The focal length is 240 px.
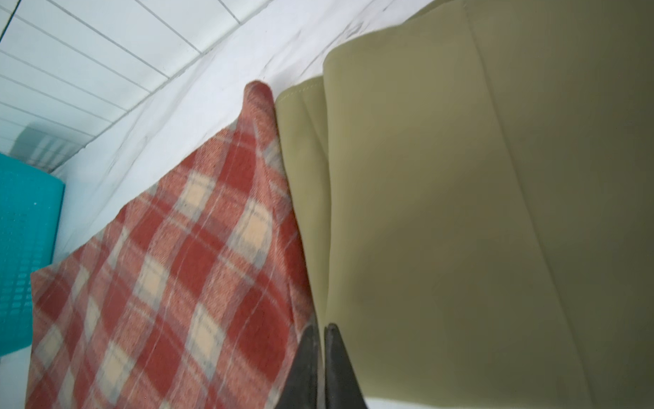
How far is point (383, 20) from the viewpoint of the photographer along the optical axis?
0.586ft

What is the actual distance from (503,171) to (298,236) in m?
0.122

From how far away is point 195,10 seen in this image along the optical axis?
0.864ft

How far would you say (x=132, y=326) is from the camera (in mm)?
250

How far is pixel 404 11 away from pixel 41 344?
0.633 meters

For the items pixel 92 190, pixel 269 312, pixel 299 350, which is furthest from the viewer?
pixel 92 190

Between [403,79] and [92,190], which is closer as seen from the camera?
[403,79]

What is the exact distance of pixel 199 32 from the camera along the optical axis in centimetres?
28.7

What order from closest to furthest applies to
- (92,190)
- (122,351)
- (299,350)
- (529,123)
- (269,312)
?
(299,350), (529,123), (269,312), (122,351), (92,190)

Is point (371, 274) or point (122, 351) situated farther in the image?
point (122, 351)

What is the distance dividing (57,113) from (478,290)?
62.4 cm

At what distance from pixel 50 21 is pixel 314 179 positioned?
0.371 metres

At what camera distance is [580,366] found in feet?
0.295

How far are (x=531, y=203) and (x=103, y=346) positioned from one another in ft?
1.339

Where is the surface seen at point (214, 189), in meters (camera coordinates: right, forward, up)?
(-0.113, 0.232, 0.015)

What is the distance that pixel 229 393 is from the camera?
0.179 meters

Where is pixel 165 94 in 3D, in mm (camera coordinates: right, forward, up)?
(-226, 321, 144)

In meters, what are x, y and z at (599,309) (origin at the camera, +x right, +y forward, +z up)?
(0.099, 0.089, -0.035)

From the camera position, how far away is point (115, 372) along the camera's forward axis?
248mm

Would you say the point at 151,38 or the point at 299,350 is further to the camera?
the point at 151,38

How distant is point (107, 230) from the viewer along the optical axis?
32.0 centimetres

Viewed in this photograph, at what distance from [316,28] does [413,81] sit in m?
0.134

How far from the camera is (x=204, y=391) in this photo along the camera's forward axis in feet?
0.637
